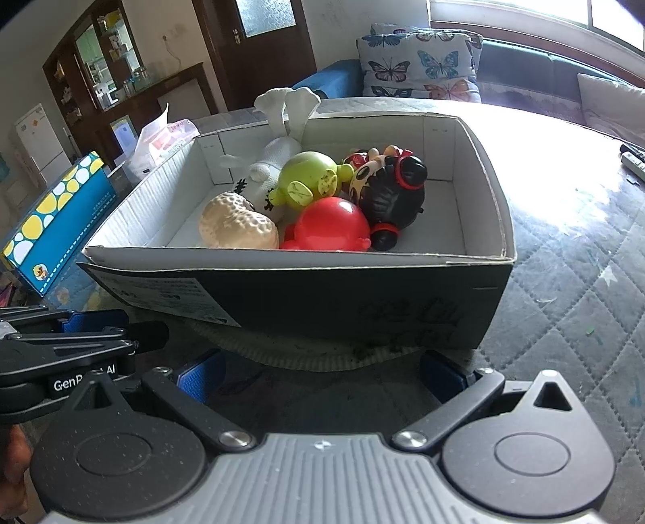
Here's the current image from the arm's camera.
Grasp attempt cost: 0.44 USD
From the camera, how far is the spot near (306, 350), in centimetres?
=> 17.7 cm
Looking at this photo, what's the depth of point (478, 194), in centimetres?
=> 16.9 cm
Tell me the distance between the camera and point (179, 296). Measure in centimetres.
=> 16.4 cm
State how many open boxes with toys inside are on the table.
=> There is one open box with toys inside.
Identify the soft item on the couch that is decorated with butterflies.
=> It is a pillow.
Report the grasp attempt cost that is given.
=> The grasp attempt cost is 0.44 USD.
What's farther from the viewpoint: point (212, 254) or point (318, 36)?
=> point (318, 36)
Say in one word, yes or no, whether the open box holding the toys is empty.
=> No.
